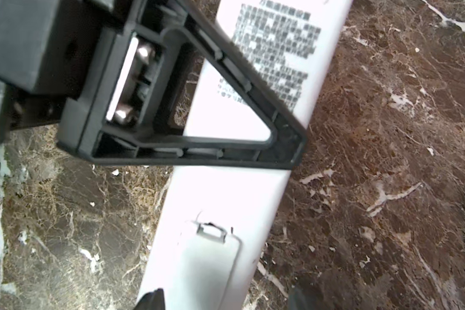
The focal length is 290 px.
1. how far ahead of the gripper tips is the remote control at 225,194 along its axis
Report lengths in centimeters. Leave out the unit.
3.6
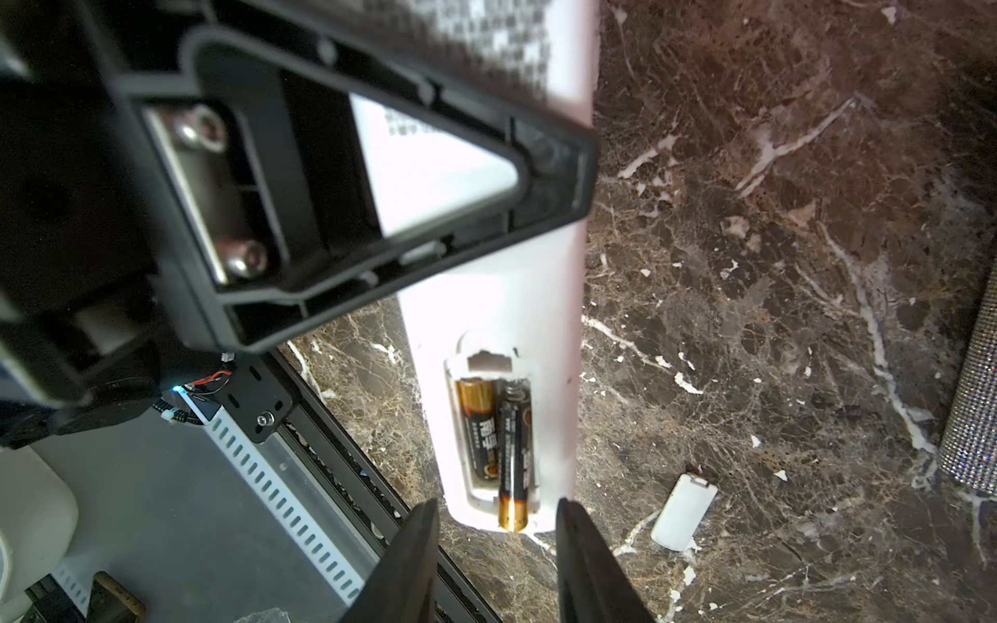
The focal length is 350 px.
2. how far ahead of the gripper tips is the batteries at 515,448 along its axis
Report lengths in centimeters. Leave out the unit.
1.5
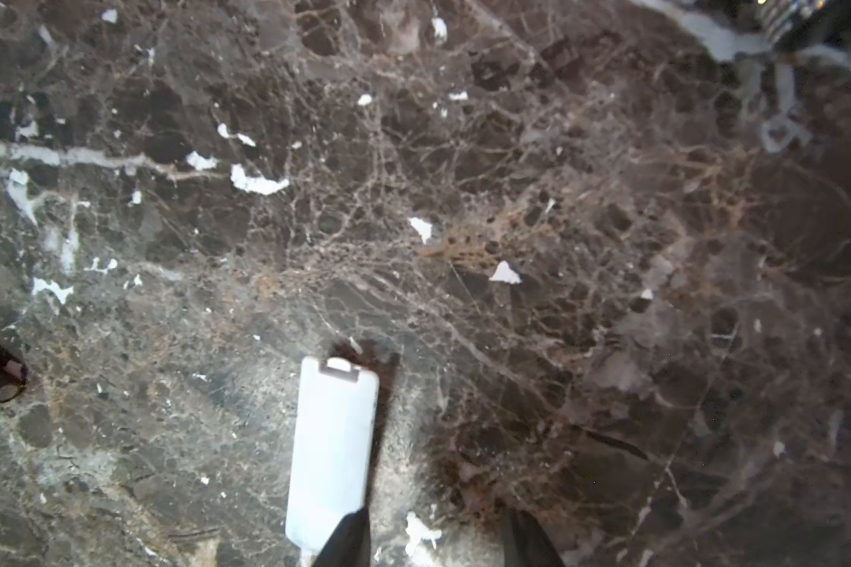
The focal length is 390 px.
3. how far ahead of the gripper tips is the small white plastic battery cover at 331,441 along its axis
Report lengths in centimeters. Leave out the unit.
2.9
